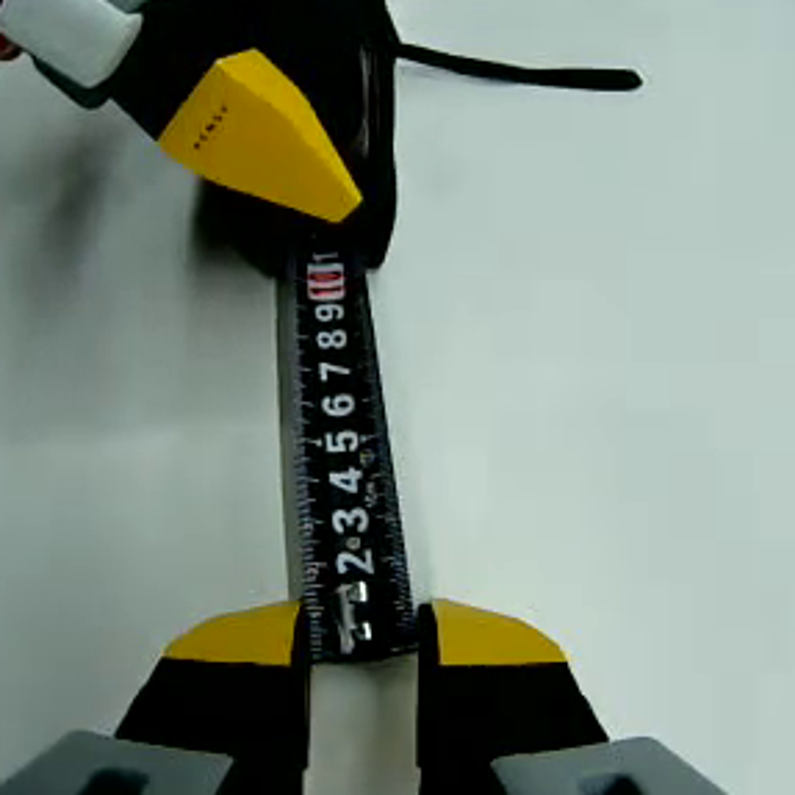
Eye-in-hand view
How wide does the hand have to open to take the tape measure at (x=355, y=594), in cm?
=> ~2.2 centimeters
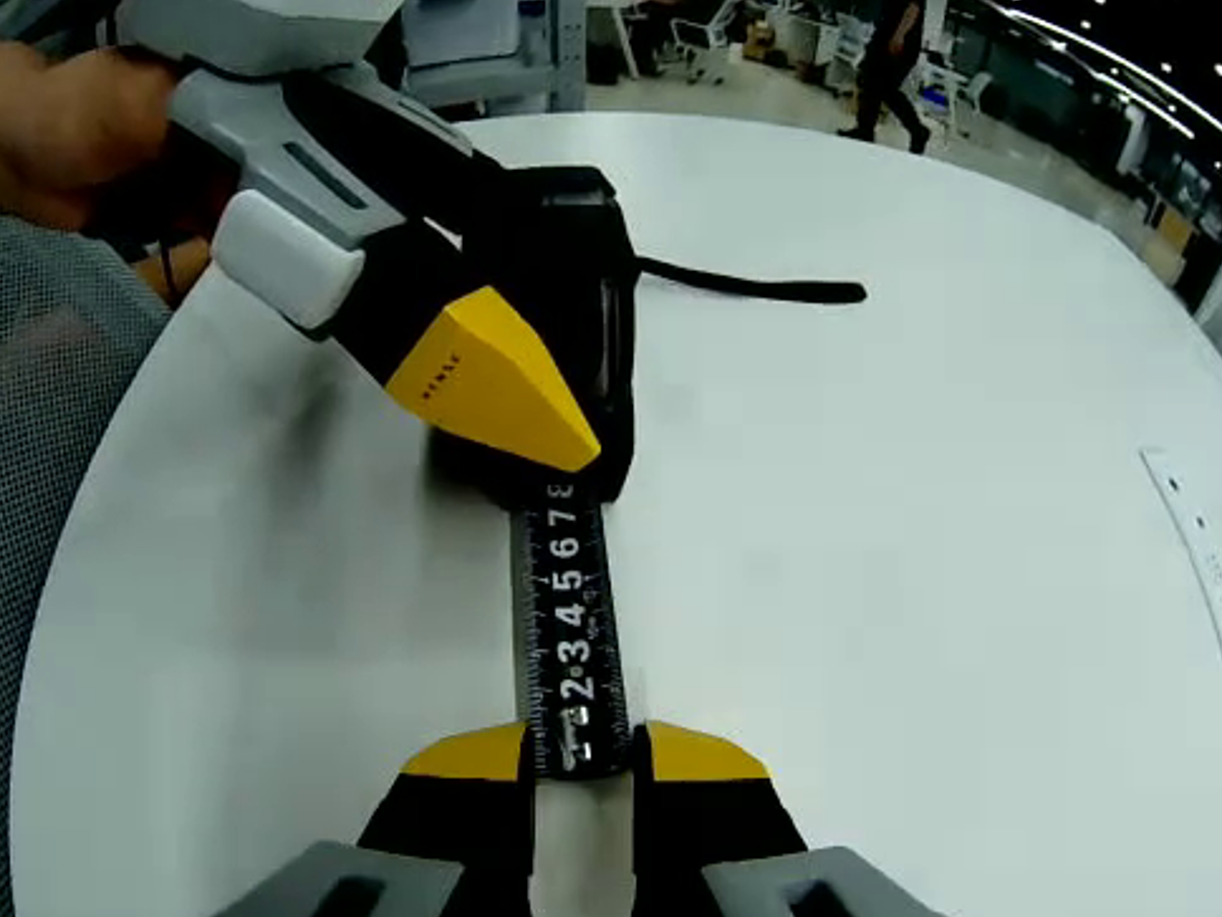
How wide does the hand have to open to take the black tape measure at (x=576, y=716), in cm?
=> ~2.2 centimeters
